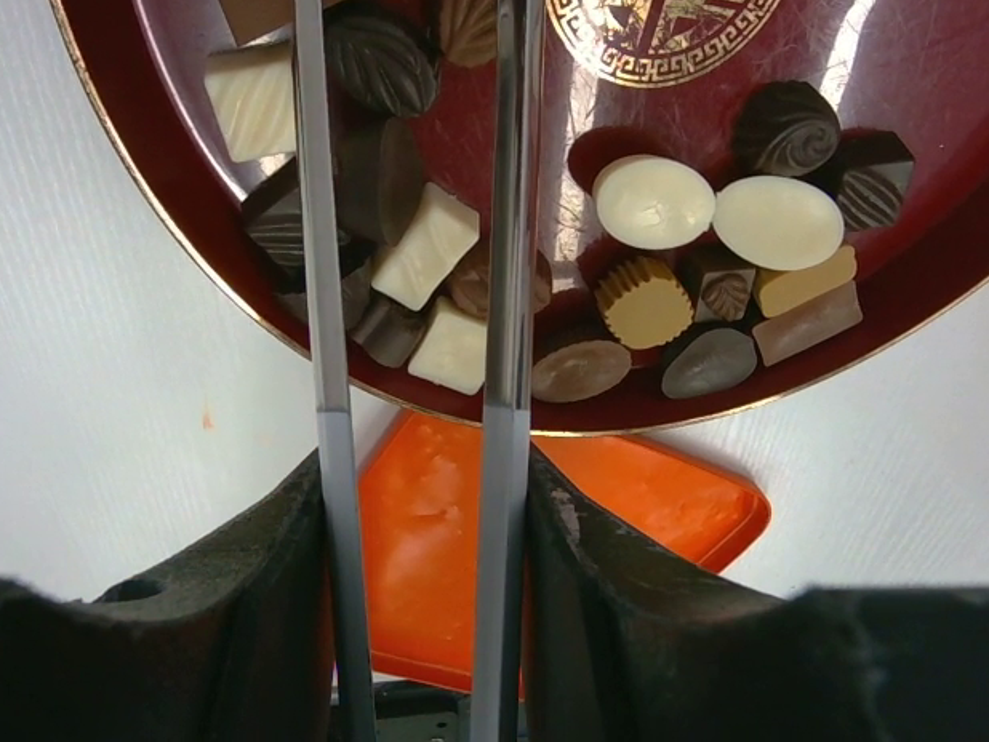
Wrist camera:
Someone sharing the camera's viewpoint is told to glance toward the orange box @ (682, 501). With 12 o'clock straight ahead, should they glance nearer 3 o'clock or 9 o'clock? 3 o'clock
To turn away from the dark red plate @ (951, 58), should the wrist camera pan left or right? left
